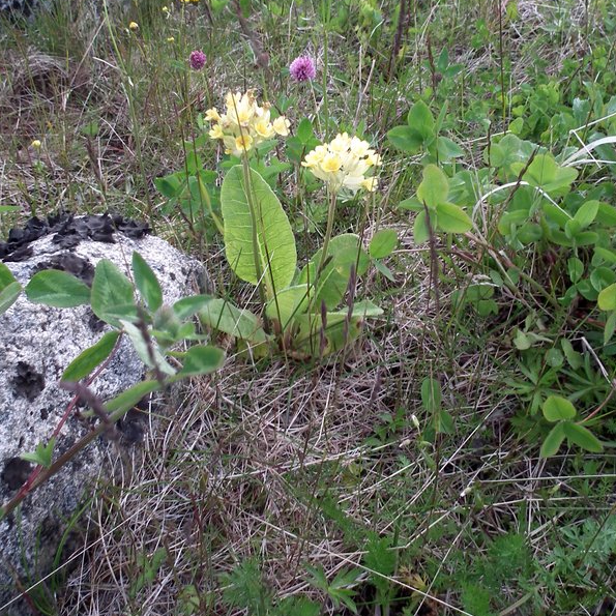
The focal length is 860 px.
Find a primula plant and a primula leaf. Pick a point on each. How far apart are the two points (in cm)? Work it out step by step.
Primula plant: at (271, 240), depth ≈ 65.2 cm
Primula leaf: at (268, 232), depth ≈ 65.0 cm
Offset across the image ≈ 0.7 cm
Depth offset = 65.2 − 65.0 = 0.2 cm
Distance = √(offset across the image² + depth offset²) = √(0.7² + 0.2²) = 0.7 cm
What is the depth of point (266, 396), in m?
0.633
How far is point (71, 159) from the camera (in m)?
0.868
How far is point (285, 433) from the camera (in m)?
0.609
